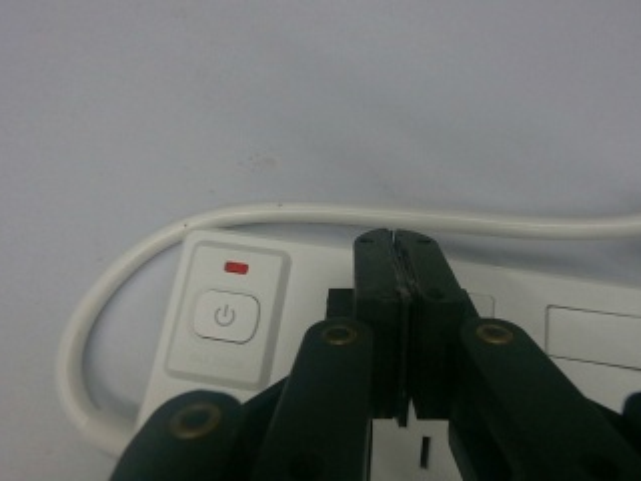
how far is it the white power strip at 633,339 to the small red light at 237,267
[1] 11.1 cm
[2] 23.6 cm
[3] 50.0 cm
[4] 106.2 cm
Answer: 1
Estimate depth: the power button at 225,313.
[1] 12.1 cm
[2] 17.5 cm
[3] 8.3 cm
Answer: 1
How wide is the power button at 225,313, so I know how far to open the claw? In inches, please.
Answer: 0.7 in.
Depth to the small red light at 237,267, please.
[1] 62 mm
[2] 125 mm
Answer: 2
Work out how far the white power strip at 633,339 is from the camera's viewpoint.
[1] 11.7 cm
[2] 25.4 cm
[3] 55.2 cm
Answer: 1
